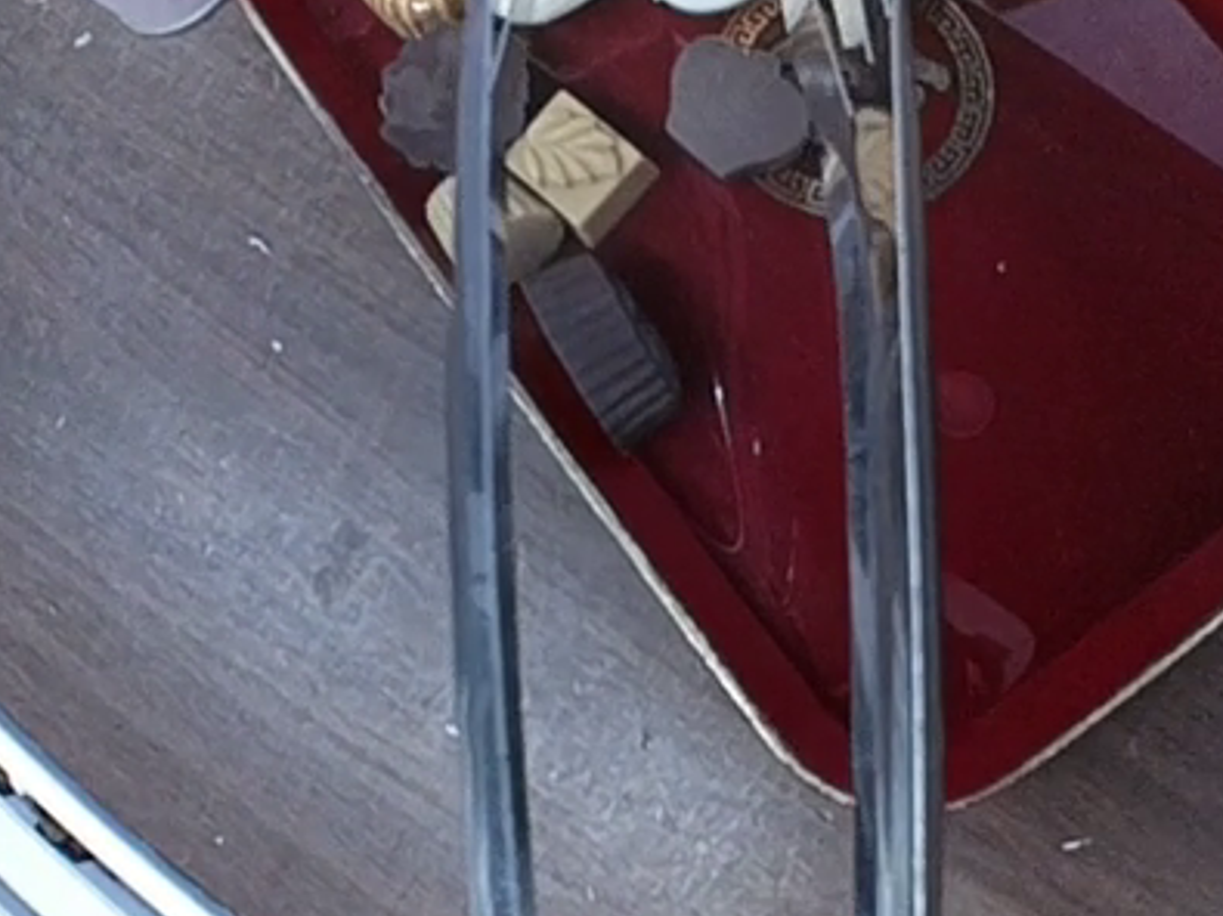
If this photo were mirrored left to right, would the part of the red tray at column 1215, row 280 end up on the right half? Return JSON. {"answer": "no"}
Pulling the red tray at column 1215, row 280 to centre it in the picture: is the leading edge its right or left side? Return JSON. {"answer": "left"}
